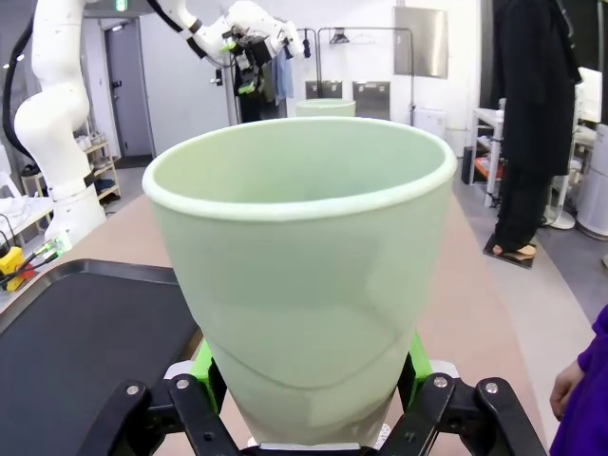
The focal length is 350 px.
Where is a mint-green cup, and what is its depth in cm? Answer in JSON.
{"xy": [319, 106], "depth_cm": 43.7}
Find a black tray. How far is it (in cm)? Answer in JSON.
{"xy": [96, 325], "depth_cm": 29.8}
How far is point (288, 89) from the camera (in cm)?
359.7
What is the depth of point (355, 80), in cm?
351.8
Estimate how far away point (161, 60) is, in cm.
354.0
